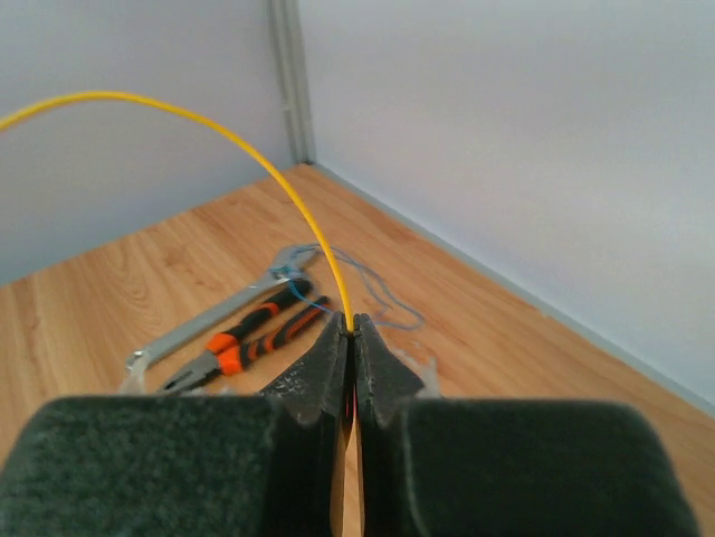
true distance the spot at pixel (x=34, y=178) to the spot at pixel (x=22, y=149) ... 0.039m
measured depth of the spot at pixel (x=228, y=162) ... 0.722m
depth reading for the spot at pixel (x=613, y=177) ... 0.371m
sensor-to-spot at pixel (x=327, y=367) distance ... 0.094m
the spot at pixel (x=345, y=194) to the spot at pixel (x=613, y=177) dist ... 0.385m
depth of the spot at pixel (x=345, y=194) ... 0.673m
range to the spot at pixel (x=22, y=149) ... 0.542m
